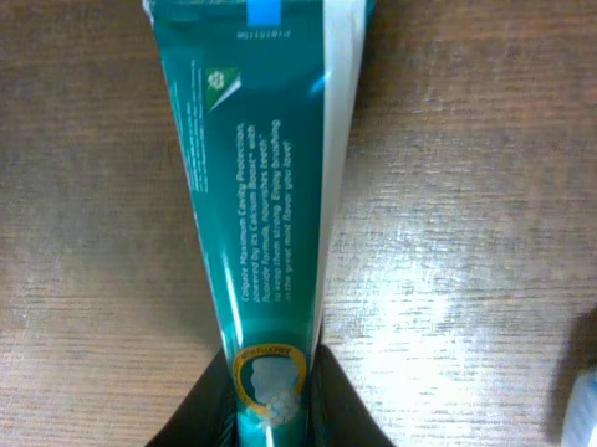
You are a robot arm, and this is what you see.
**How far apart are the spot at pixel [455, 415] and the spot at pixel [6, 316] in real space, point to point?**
About 4.6 inches.

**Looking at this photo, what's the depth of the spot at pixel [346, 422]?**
About 2.5 inches.

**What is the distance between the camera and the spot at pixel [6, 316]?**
About 3.7 inches.

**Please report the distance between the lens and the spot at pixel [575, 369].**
About 4.0 inches.

